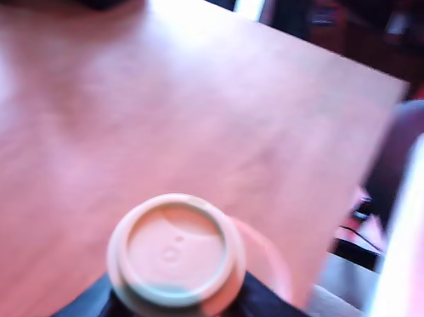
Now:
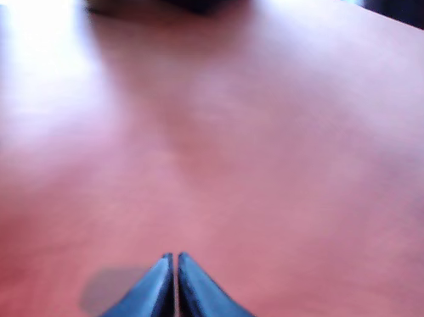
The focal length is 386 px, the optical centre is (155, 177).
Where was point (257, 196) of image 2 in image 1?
[134, 150]
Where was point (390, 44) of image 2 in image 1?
[256, 44]
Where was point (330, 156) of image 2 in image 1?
[199, 122]
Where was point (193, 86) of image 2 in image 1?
[85, 64]
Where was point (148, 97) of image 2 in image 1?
[41, 71]
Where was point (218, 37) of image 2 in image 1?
[112, 29]
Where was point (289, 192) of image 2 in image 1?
[163, 148]
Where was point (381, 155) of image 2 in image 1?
[241, 122]
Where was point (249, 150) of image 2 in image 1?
[131, 115]
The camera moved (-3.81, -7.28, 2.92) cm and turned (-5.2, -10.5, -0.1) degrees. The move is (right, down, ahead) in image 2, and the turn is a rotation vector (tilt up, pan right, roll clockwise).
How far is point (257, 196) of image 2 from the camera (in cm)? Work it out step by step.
Match in image 1: (134, 150)
Lens distortion: small
Without the rotation = (134, 150) rotated by (5.2, 10.5, 0.1) degrees = (205, 114)
Parallax in y = 114 - 196 = -82 px
Pixels from centre = 114 - 177 = -63 px
Depth = (focal length × move down - pixels from centre × move ahead) / parallax = (386 × (-7.28) - (-63) × 2.92) / (-82) = (-2810.08 - (-183.96)) / (-82) = -2626.12 / (-82) = 32.0 cm
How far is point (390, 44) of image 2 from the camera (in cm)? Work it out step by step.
Match in image 1: (256, 44)
Lens distortion: small
Without the rotation = (256, 44) rotated by (5.2, 10.5, 0.1) degrees = (342, -8)
Parallax in y = -8 - 44 = -52 px
Pixels from centre = -8 - 177 = -185 px
Depth = (focal length × move down - pixels from centre × move ahead) / parallax = (386 × (-7.28) - (-185) × 2.92) / (-52) = (-2810.08 - (-540.2)) / (-52) = -2269.88 / (-52) = 43.7 cm
